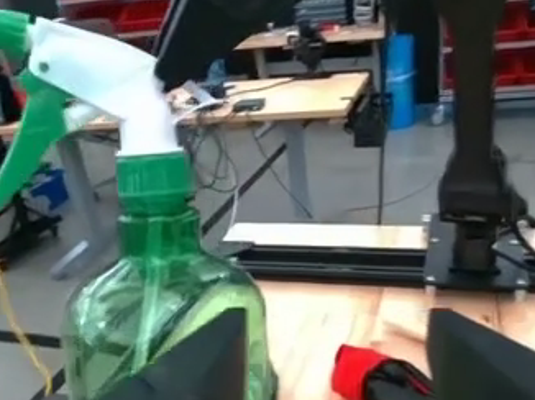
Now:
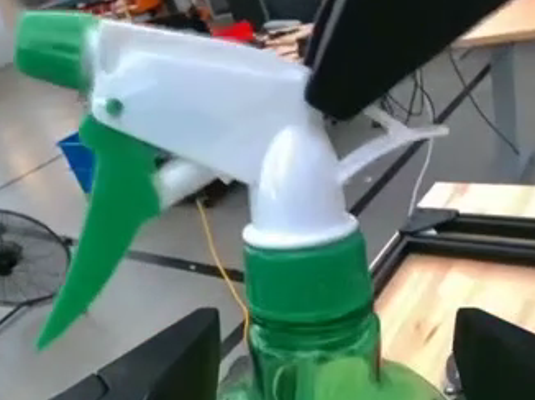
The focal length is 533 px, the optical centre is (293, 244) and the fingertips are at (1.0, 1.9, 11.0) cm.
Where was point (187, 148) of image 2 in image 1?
[87, 94]
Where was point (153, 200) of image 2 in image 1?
[61, 126]
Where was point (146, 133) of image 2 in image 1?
[62, 84]
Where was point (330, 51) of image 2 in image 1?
[169, 48]
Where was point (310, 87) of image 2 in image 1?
[157, 68]
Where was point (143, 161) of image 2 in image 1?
[59, 101]
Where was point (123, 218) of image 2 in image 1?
[41, 136]
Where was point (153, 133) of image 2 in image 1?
[66, 84]
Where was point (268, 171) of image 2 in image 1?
[138, 116]
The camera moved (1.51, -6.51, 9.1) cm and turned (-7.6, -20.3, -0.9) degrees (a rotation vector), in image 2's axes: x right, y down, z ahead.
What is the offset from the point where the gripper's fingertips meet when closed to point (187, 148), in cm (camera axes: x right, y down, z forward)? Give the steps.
Match in image 1: (87, 94)
Lens distortion: small
Without the rotation = (87, 94) rotated by (7.6, 20.3, 0.9) degrees = (284, 25)
Shift in y = 25 - 148 = -123 px
Pixels from centre = 25 - 244 = -219 px
Depth = (focal length * move down - pixels from centre * move ahead) / shift = (533 * (-6.51) - (-219) * 9.1) / (-123) = (-3469.83 - (-1992.9)) / (-123) = -1476.93 / (-123) = 12.0 cm
Right of the camera = (x - centre x) * depth / focal length = (187 - 293) * 12.0 / 533 = -2.4 cm
Down from the camera = (y - centre y) * depth / focal length = (148 - 244) * 12.0 / 533 = -2.2 cm
From the fingertips = (right, down, depth) - fingertips = (-2.4, -2.2, 12.0) - (1.0, 1.9, 11.0) = (-3.4, -4.1, 1.0) cm
Is that point where the fingertips would close? no
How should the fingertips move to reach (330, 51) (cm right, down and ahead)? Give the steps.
Match in image 1: (169, 48)
Lens distortion: small
Without the rotation = (169, 48) rotated by (7.6, 20.3, 0.9) degrees = (363, -33)
Shift in y = -33 - 51 = -84 px
Pixels from centre = -33 - 244 = -277 px
Depth = (focal length * move down - pixels from centre * move ahead) / shift = (533 * (-6.51) - (-277) * 9.1) / (-84) = (-3469.83 - (-2520.7)) / (-84) = -949.13 / (-84) = 11.3 cm
Right of the camera = (x - centre x) * depth / focal length = (330 - 293) * 11.3 / 533 = 0.8 cm
Down from the camera = (y - centre y) * depth / focal length = (51 - 244) * 11.3 / 533 = -4.1 cm
From the fingertips = (right, down, depth) - fingertips = (0.8, -4.1, 11.3) - (1.0, 1.9, 11.0) = (-0.2, -6.0, 0.3) cm
Is that point where the fingertips would close? no
